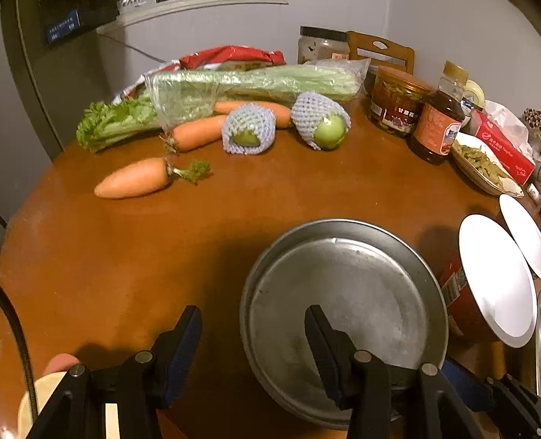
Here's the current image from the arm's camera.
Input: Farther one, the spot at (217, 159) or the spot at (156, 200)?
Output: The spot at (217, 159)
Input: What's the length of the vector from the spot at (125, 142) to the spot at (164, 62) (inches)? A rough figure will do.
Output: ~39 in
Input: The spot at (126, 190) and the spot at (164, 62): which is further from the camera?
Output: The spot at (164, 62)
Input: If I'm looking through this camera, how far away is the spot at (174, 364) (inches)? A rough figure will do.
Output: ~3 in
